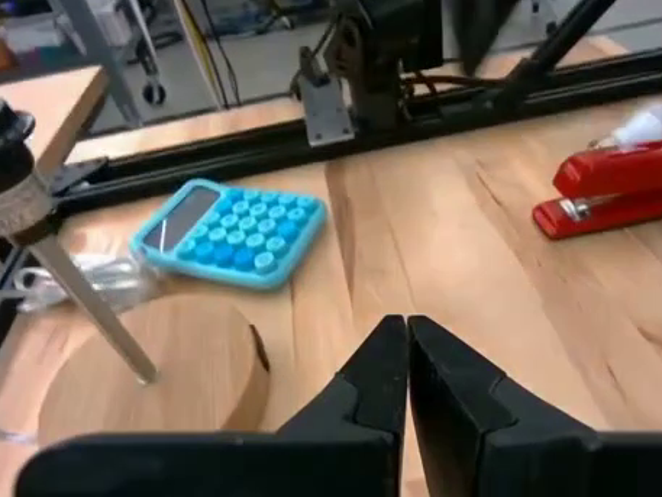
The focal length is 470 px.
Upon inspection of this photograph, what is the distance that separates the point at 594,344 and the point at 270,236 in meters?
0.260

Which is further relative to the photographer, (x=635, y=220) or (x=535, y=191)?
(x=535, y=191)

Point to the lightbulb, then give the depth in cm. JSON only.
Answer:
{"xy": [649, 125], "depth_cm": 41.9}

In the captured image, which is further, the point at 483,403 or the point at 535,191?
the point at 535,191

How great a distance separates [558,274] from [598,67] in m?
0.327

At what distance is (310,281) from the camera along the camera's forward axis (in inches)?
15.19

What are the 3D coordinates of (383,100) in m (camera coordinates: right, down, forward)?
(0.055, -0.155, 0.490)

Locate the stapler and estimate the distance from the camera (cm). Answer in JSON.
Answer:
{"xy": [656, 177], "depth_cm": 34.8}

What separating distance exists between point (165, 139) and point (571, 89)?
500mm

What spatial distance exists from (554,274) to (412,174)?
0.180 metres

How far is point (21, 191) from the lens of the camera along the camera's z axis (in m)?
0.203

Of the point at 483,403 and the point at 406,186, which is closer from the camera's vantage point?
the point at 483,403

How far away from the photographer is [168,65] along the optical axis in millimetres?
3085

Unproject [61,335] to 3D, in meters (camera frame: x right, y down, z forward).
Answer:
(-0.220, 0.071, 0.397)

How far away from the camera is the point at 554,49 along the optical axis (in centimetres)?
46.4

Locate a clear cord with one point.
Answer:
(28, 296)

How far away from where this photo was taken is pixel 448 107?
0.513 metres

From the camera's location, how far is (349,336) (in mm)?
338

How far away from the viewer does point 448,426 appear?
0.233ft

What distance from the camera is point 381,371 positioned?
0.075 metres
